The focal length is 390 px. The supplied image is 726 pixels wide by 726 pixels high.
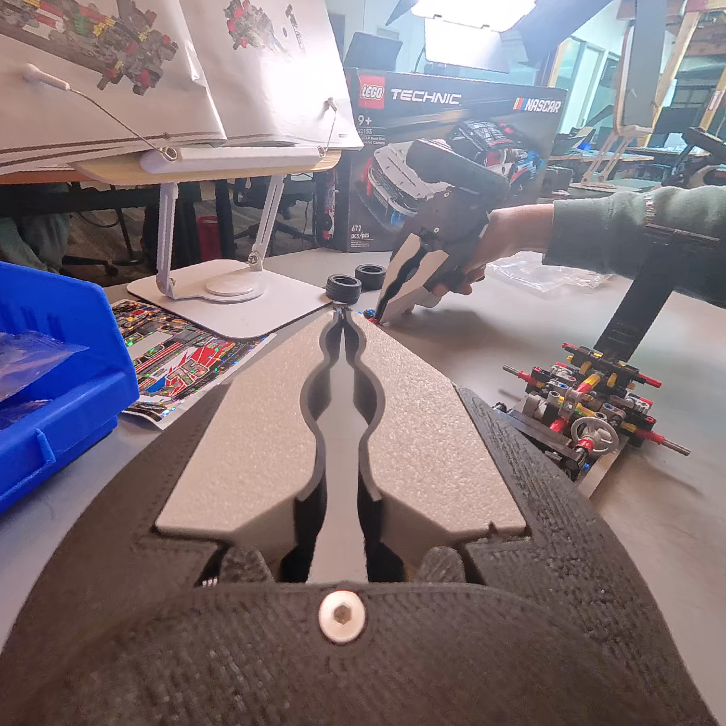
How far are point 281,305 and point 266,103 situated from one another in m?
0.206

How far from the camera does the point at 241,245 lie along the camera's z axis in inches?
114.64

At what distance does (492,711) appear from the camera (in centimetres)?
4.5

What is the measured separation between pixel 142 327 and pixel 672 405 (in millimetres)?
504

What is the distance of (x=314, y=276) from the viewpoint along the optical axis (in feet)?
1.828

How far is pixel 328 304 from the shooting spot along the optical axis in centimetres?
47.3

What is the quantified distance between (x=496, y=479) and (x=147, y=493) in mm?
64

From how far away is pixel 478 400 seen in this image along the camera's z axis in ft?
0.311

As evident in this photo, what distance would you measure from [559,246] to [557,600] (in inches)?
16.71

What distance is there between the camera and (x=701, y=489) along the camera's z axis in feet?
0.893

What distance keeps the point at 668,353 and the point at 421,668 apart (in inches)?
19.89

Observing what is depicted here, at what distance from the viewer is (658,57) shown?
1064 millimetres

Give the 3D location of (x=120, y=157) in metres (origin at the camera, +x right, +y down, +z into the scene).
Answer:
(-0.192, -0.163, 0.289)

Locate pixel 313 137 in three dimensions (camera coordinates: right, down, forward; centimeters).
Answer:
(-6.0, -26.4, 43.8)

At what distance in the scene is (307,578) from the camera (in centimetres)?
19.6

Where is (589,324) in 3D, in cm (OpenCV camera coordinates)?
(27.2, -5.0, 48.6)

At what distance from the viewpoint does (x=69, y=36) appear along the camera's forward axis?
253 mm

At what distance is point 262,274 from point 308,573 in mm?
426
